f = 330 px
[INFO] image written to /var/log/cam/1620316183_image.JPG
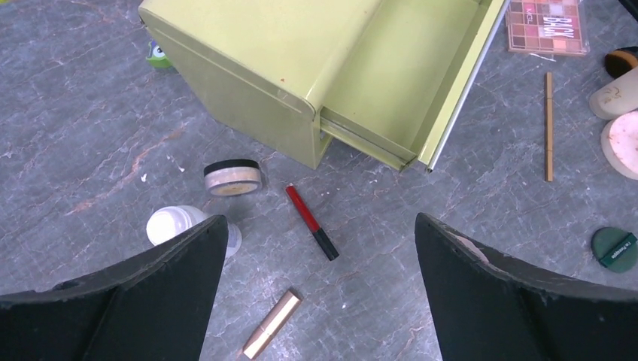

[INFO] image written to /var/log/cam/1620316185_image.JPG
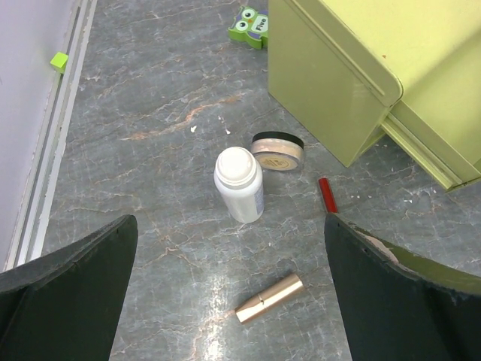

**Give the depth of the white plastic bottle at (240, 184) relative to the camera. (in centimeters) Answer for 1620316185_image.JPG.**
26.6 centimetres.

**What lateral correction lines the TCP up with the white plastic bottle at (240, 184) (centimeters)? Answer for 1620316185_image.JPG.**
Right by 0.8 centimetres.

